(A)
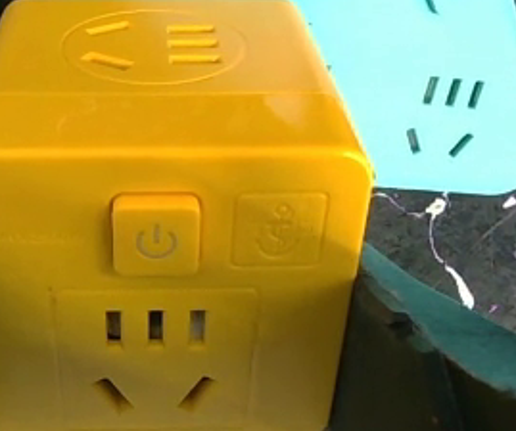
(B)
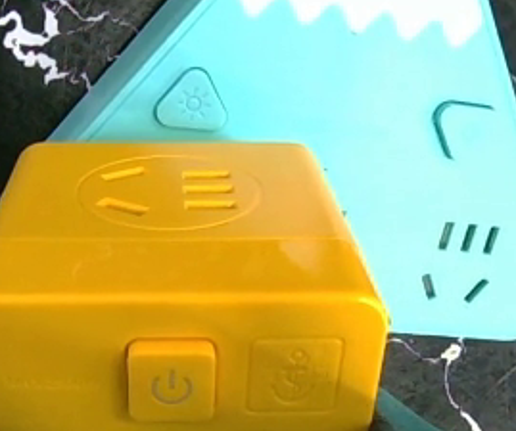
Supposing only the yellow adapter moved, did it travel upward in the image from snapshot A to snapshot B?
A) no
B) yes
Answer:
A
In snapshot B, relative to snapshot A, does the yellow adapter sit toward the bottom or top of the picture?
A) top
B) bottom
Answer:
B
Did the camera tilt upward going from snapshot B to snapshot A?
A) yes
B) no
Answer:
B
